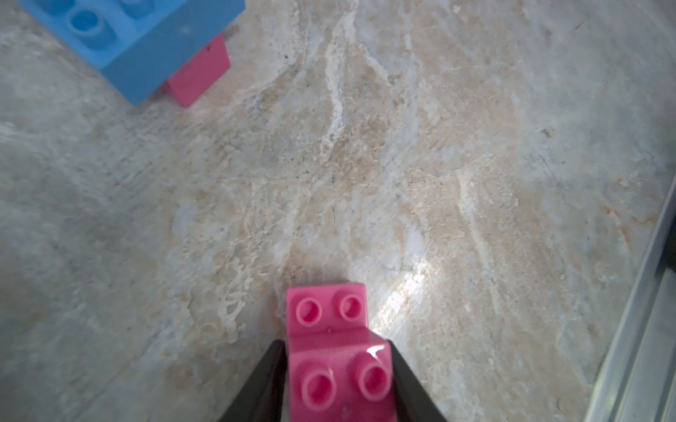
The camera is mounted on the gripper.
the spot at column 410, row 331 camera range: 11cm.
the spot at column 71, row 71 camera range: 11cm.
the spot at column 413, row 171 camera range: 13cm.
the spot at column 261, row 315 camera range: 10cm.
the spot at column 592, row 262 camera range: 15cm.
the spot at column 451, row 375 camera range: 11cm.
